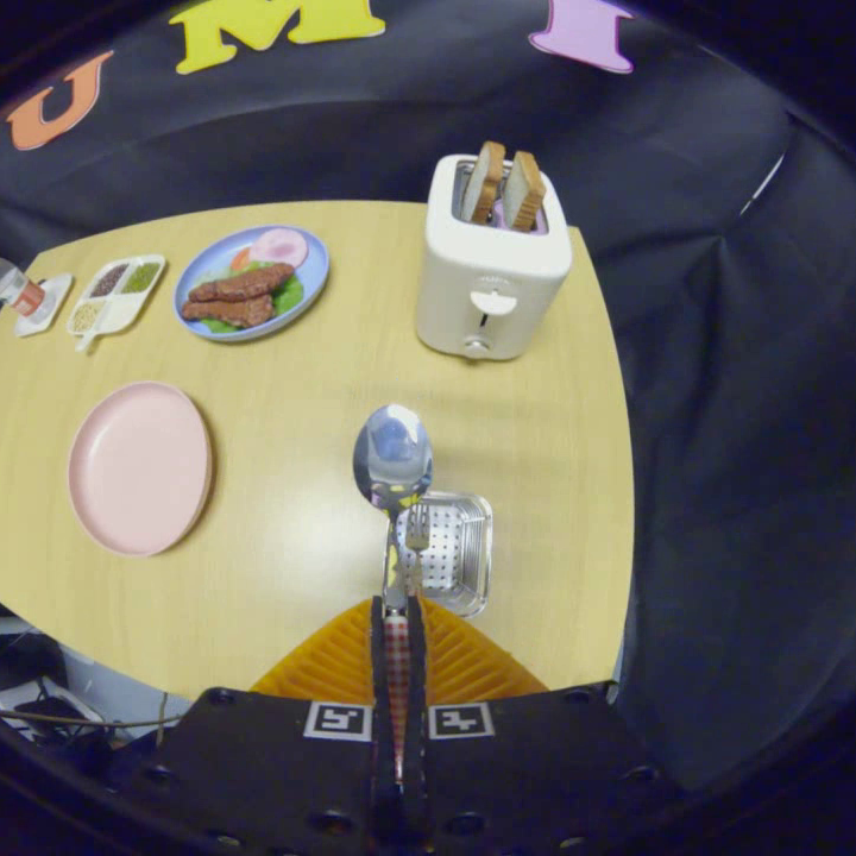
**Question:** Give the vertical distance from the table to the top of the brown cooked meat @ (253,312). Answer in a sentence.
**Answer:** It reaches 1.6in.

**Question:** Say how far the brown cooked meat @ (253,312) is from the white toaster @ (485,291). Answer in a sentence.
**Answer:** The distance is about 10.1in.

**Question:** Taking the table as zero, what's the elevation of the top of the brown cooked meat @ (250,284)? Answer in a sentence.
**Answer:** It reaches 2.0in.

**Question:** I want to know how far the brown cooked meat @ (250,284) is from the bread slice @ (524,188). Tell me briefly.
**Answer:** About 12.6in, straight-line.

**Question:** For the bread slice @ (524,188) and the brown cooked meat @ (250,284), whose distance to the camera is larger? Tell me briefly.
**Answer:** the brown cooked meat

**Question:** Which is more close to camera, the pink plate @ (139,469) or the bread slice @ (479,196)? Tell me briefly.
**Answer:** The bread slice.

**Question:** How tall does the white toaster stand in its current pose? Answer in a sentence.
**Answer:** It stands 7.1in high.

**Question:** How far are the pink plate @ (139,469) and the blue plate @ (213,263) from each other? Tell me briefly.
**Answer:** Estimated: 13.0in.

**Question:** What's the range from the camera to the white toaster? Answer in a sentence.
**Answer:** It's about 11.4in away.

